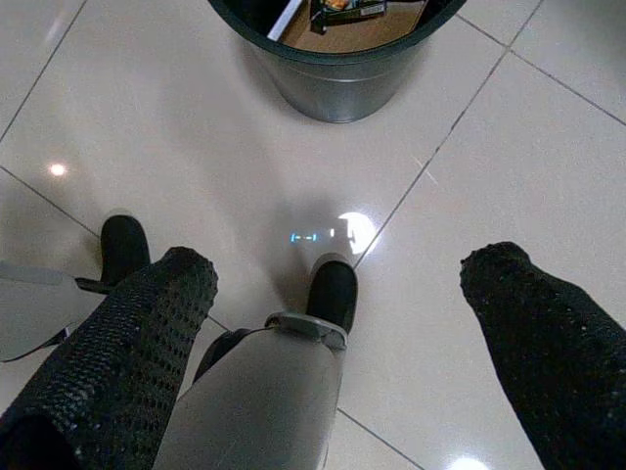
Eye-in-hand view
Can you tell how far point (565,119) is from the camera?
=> Close to 56.3 centimeters.
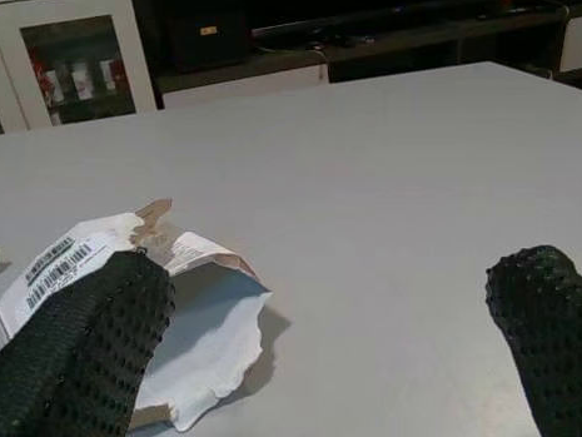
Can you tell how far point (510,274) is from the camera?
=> Close to 9.5 centimeters.
